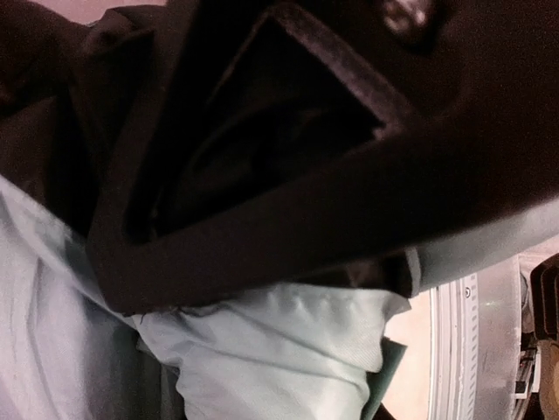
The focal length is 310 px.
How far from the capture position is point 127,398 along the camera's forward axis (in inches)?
2.71

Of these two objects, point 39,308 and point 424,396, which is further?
point 424,396

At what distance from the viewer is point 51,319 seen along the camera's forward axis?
0.061 metres

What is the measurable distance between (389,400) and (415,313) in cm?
5.9

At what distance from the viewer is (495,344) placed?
31.2 cm

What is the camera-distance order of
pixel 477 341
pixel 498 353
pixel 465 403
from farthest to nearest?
pixel 498 353 > pixel 477 341 > pixel 465 403

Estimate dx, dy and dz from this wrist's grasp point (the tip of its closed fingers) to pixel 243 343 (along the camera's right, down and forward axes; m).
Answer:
(-0.008, -0.027, -0.042)

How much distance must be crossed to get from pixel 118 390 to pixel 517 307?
1.974 feet

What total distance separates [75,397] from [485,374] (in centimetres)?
39.6

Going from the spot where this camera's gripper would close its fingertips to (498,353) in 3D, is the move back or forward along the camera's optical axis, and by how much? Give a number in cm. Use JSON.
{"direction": "forward", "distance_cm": 22.3}

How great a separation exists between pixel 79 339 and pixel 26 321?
0.015 meters

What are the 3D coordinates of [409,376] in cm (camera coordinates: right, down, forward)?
(8.4, 10.7, 16.8)

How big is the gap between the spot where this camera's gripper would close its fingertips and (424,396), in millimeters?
159

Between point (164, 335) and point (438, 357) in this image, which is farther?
point (438, 357)

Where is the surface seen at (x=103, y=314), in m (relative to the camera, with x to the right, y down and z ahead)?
(-0.046, 0.027, 0.069)

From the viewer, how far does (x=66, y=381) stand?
59mm

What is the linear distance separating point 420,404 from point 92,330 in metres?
0.215

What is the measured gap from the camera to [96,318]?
0.067 m

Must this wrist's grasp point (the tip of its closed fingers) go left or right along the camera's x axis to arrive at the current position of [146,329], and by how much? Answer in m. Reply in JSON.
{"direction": "left", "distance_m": 0.031}

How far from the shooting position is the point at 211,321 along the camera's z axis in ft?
0.179

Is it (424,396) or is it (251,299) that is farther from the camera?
(424,396)

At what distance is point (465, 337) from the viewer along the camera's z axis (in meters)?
0.237

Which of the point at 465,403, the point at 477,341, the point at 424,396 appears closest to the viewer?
the point at 424,396

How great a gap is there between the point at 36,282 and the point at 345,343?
0.073 meters

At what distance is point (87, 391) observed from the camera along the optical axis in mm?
62

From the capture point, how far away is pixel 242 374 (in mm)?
51

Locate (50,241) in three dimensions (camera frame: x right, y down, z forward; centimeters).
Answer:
(-5.3, 0.7, 5.7)
